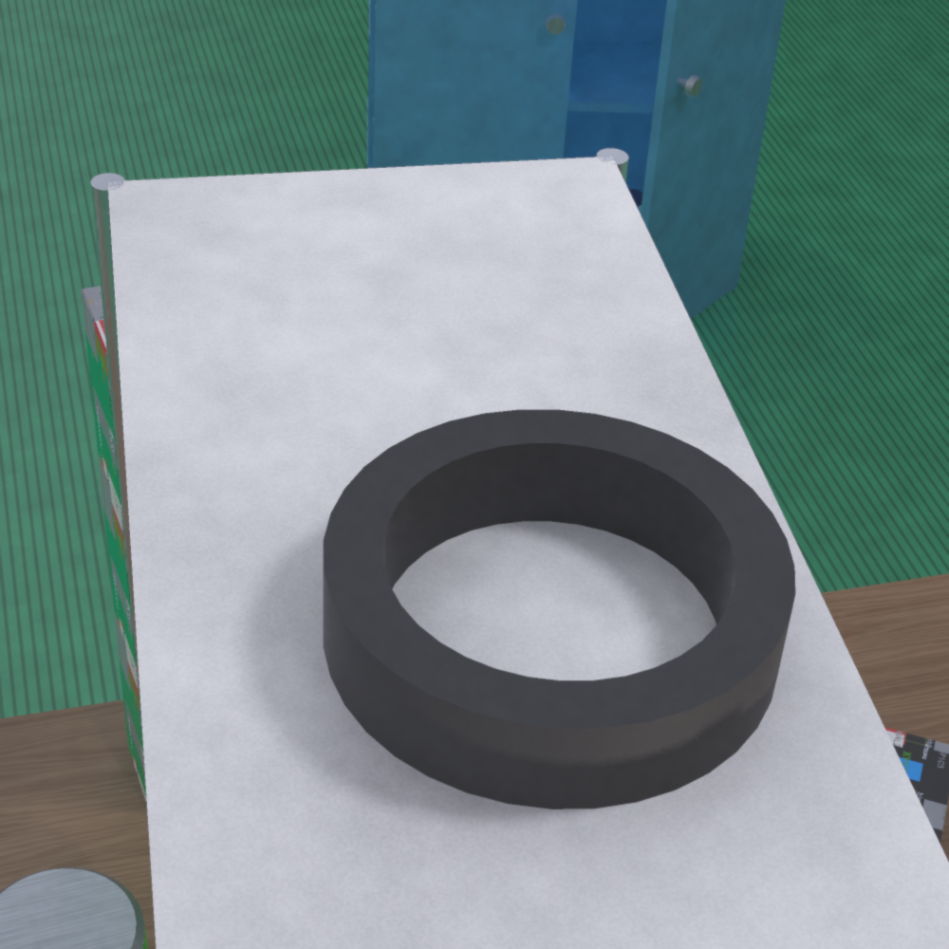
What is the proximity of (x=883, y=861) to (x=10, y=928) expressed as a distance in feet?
2.09

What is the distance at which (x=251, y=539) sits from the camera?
0.43 metres

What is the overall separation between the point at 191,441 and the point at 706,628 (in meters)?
0.14

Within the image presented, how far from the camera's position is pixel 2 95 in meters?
3.12

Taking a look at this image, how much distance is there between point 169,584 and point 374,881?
0.314 feet

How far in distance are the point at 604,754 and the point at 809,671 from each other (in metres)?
0.07

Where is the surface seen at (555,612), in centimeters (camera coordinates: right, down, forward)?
(1.8, 3.1, 41.6)

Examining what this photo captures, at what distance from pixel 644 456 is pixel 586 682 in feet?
0.24

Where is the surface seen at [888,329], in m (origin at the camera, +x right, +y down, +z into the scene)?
(0.611, -0.213, 2.706)

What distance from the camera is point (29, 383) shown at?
98.49 inches

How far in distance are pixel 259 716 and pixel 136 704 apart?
1.961ft

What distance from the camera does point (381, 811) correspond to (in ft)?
1.21

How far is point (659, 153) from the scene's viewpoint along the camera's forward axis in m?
2.40

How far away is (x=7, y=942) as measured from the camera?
89.7 centimetres

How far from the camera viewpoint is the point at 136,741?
100.0 cm

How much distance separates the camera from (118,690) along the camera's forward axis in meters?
2.07

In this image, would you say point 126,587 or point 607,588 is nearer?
point 607,588

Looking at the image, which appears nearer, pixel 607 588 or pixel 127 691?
pixel 607 588

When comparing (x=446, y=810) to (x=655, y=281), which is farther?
(x=655, y=281)

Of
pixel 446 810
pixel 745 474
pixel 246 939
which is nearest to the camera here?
pixel 246 939

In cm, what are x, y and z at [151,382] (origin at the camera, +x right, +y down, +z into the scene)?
(-8.3, -2.4, 47.4)

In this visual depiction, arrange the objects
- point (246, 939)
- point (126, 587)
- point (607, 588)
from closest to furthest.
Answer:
point (246, 939) → point (607, 588) → point (126, 587)

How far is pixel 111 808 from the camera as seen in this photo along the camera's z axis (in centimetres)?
101.0
